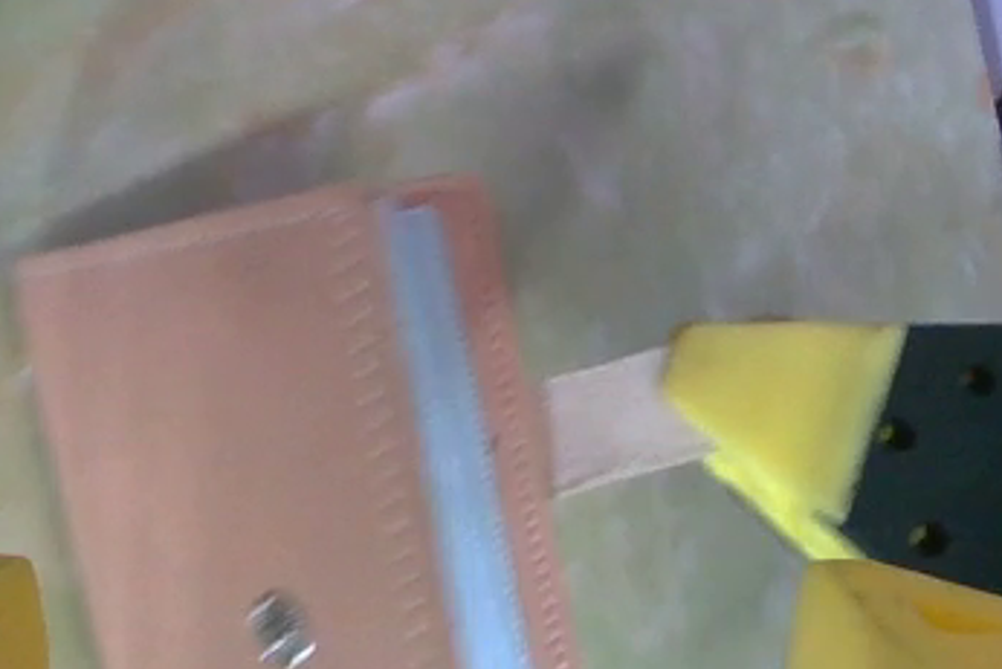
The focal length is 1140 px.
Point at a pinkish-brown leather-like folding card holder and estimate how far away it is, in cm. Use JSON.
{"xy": [328, 629], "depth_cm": 17.9}
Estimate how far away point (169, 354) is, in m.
0.177
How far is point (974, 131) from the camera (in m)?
0.508
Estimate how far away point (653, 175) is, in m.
0.314
